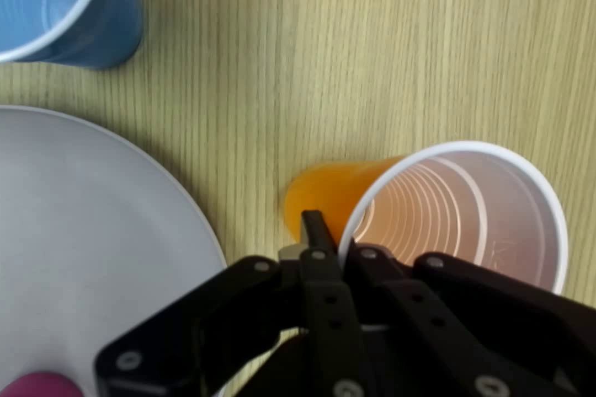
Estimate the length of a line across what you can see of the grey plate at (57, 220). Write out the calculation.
True size ≈ 16.6 cm
Edge pixels: (58, 112), (58, 372)
Apparent size = 372 - 112 = 260 px
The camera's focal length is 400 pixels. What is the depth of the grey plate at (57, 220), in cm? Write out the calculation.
Distance from the camera = focal length * true size / apparent size = 400 * 16.6 / 260 = 25.5 cm
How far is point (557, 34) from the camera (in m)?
0.25
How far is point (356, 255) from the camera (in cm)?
12.9
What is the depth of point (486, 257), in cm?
17.5
